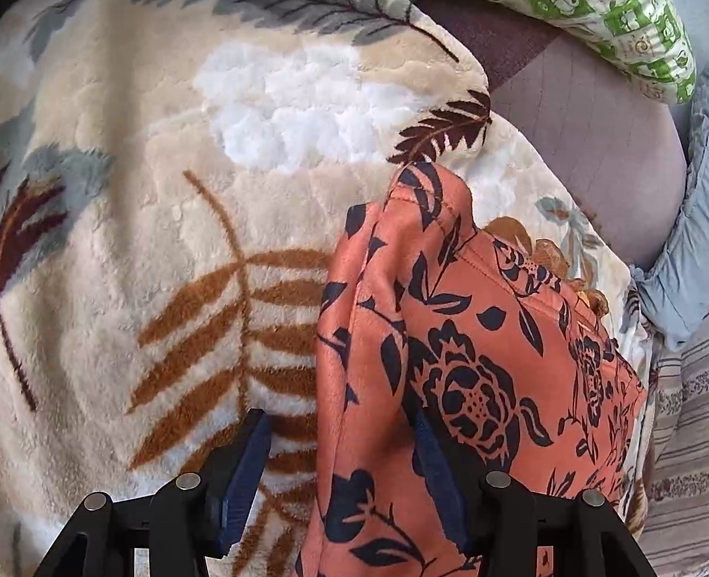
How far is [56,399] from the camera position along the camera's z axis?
0.248 ft

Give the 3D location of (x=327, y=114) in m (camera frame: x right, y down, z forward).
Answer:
(-0.012, -0.082, 0.145)

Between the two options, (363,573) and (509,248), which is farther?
(509,248)

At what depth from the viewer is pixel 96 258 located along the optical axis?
0.09 metres

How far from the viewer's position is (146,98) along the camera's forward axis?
0.10m

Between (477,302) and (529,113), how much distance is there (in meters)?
0.22

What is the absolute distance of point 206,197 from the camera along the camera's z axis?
11.5 centimetres

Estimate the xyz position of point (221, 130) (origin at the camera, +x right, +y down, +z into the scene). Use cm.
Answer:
(-5.2, -6.5, 12.0)

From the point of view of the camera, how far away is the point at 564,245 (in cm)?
27.7

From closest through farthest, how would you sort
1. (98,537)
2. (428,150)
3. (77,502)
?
(98,537) → (77,502) → (428,150)

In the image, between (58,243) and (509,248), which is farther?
(509,248)

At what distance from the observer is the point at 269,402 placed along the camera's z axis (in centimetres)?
11.8

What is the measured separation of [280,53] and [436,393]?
17.1 centimetres

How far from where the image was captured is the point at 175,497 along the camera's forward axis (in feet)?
0.21

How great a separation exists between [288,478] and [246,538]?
0.03m

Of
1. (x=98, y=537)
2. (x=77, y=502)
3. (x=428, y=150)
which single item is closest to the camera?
(x=98, y=537)

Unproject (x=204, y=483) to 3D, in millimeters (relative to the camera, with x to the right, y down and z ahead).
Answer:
(-38, 48, 69)

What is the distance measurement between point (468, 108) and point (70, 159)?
203 millimetres

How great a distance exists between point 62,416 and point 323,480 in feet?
0.30

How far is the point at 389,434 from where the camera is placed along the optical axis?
0.10 m

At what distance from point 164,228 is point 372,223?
0.07 meters

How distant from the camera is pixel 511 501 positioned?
6.3 centimetres
